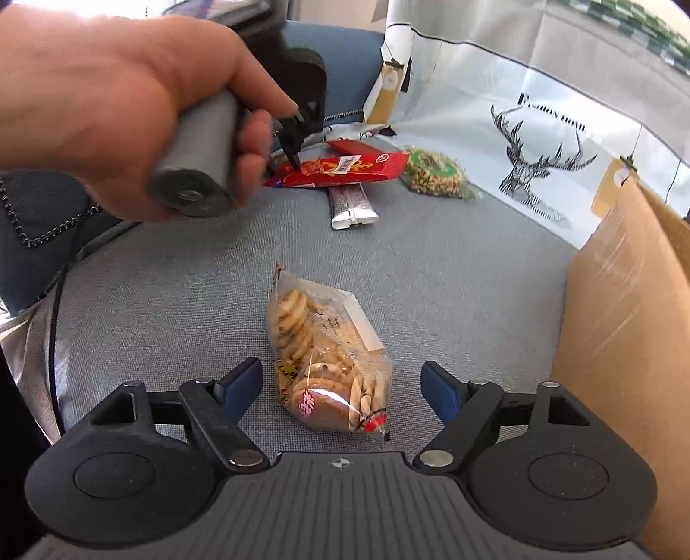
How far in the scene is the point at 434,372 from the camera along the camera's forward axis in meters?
0.114

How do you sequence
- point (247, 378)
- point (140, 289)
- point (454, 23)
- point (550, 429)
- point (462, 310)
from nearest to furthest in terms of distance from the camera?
point (550, 429), point (247, 378), point (140, 289), point (462, 310), point (454, 23)

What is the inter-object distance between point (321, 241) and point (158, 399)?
7.68 inches

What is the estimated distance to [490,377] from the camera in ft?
0.633

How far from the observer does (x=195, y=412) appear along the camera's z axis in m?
0.072

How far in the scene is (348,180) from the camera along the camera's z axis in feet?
0.947

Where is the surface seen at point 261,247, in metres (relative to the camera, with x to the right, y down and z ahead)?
(-0.062, -0.032, 0.243)

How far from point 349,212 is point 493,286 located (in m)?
0.140

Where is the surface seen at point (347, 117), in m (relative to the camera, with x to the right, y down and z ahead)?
(0.007, -0.253, 0.427)

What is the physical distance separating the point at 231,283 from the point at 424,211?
0.677 feet

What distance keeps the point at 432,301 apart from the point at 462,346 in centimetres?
4.2

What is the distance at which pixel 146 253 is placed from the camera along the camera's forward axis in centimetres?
21.8

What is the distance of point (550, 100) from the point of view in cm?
37.2

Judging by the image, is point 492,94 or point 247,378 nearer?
point 247,378

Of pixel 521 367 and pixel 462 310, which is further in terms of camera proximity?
pixel 462 310

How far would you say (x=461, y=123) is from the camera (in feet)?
1.453

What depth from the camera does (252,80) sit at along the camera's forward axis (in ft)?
0.402
